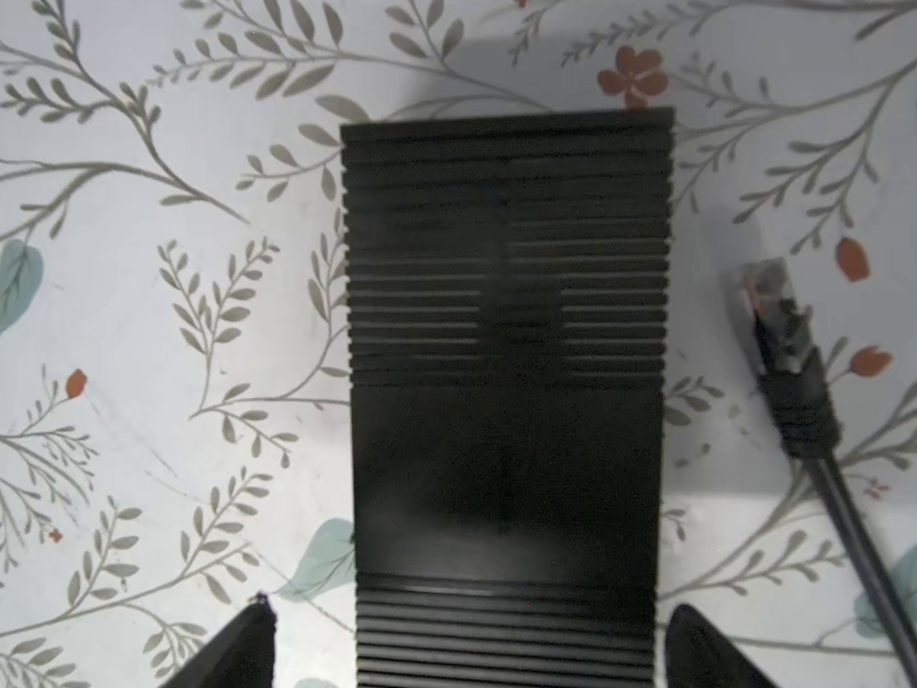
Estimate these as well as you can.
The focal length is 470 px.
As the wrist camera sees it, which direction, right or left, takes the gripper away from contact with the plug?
left

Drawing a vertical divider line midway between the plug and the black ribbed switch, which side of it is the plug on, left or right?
right

